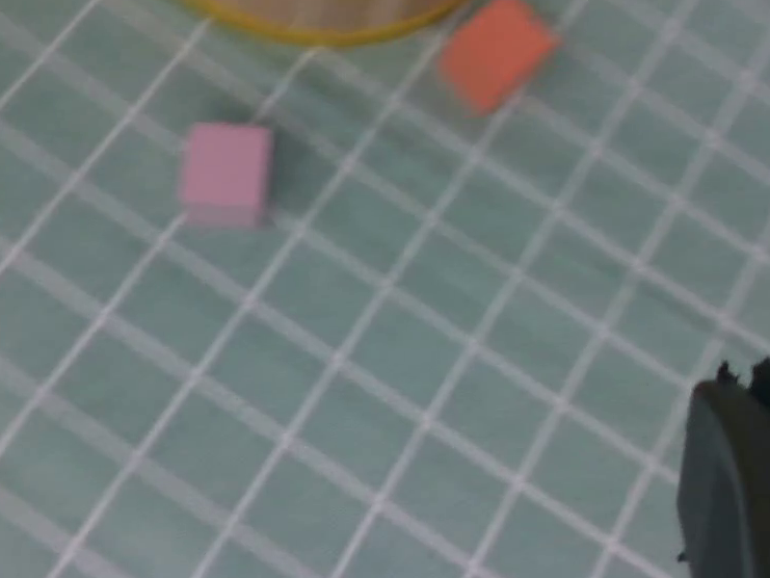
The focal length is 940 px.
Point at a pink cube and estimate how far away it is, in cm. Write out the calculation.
Position in the image: (227, 163)
Opposite edges: (220, 225), (230, 125)
Span in the image = √((230 − 220)² + (225 − 125)²) = 100 px
Actual span ≈ 4.6 cm
Depth = focal length × actual span / span in the image = 940 × 4.6 / 100 = 43.2 cm
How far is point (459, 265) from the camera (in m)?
0.45
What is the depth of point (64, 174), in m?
0.46
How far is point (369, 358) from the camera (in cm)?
42.4
